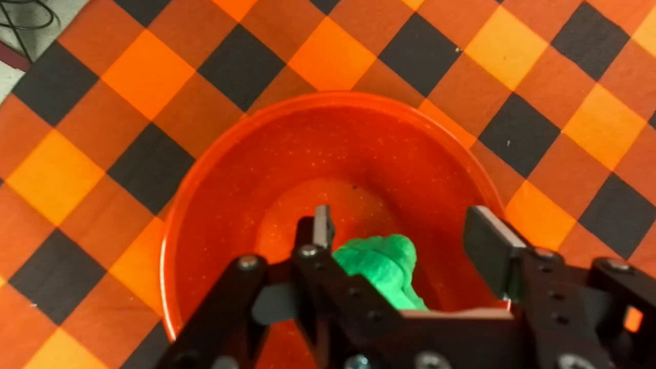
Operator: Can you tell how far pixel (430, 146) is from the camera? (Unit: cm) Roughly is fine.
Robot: 18 cm
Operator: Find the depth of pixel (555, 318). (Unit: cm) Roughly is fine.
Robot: 9 cm
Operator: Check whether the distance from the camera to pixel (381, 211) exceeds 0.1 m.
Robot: Yes
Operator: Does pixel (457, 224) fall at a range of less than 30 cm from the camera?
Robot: Yes
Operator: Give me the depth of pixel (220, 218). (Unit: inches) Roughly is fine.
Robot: 8 in
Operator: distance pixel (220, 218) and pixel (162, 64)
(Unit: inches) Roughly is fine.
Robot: 4 in
